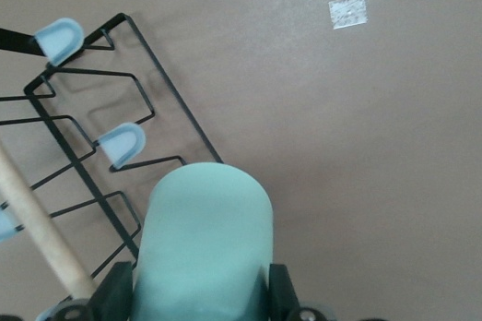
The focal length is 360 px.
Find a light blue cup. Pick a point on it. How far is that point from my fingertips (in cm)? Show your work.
Where the fingertips would meet: pixel (202, 280), depth ≈ 16.4 cm
Light blue cup: pixel (200, 311), depth ≈ 12.7 cm
Ahead = object depth - fingertip depth = 12.7 - 16.4 = -3.7 cm
Right of the fingertips ≈ 0.2 cm
Down from the fingertips ≈ -0.2 cm
Total distance = sqrt(ahead^2 + right^2 + down^2) = sqrt((-3.7)^2 + 0.2^2 + (-0.2)^2) = 3.7 cm
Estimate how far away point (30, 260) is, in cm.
39.8
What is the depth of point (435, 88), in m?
0.310
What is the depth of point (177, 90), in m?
0.343
